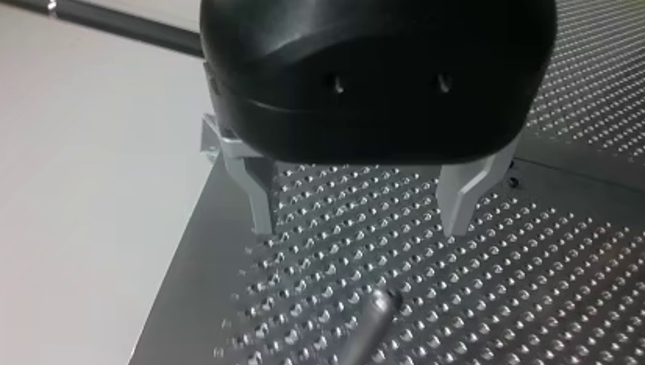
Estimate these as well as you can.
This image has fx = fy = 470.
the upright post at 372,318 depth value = 16.8 cm
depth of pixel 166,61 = 53.3 cm
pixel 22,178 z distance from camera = 36.5 cm
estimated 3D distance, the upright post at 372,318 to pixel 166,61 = 45.0 cm
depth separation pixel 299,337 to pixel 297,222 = 7.0 cm
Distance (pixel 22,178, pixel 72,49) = 20.1 cm
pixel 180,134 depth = 43.8 cm
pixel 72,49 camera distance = 50.8 cm
